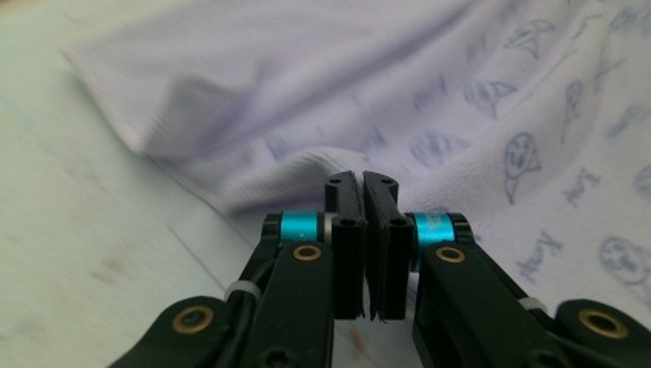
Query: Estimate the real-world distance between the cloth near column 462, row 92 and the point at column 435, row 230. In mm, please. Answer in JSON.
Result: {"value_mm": 145}
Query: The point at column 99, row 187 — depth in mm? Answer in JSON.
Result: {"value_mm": 166}
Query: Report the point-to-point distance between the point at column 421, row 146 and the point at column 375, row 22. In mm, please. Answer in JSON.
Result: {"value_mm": 114}
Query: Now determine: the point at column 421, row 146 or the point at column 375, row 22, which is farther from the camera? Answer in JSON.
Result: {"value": "point at column 375, row 22"}
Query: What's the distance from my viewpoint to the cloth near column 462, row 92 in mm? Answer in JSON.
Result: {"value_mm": 200}
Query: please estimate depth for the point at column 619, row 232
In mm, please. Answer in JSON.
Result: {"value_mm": 147}
